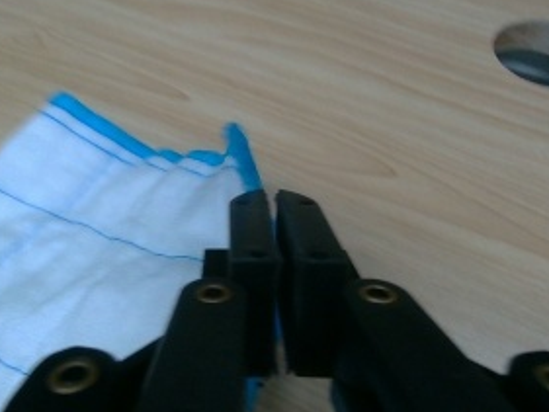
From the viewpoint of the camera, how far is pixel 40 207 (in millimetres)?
158

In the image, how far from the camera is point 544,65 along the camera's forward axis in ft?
0.767

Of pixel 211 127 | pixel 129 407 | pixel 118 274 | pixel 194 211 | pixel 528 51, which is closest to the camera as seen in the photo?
pixel 129 407

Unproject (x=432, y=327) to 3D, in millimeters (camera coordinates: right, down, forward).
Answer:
(24, 18, 67)

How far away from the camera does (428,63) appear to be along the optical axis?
213 mm

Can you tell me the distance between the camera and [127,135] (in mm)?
182

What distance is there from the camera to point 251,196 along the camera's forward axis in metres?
0.118

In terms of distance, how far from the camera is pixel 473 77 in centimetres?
20.9

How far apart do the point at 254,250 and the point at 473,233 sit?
0.366 ft

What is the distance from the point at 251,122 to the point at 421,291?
98mm

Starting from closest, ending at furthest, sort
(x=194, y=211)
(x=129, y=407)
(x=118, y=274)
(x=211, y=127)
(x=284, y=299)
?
(x=129, y=407) → (x=284, y=299) → (x=118, y=274) → (x=194, y=211) → (x=211, y=127)

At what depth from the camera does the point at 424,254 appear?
0.519ft

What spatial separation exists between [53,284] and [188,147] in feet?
0.257

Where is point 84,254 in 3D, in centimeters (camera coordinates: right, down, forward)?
(-6.8, 1.8, 14.5)

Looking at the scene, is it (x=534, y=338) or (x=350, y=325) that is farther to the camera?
(x=534, y=338)

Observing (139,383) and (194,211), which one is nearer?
(139,383)

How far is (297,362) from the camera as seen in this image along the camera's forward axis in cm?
8.1

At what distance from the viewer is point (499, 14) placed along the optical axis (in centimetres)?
23.4

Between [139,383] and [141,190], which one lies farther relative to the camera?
[141,190]

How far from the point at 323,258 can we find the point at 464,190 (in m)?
0.114

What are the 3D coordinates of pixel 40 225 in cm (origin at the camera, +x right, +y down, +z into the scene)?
(-9.0, 0.8, 15.4)

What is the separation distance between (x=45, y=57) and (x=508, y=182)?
0.224 metres

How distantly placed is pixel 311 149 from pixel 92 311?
0.107 meters
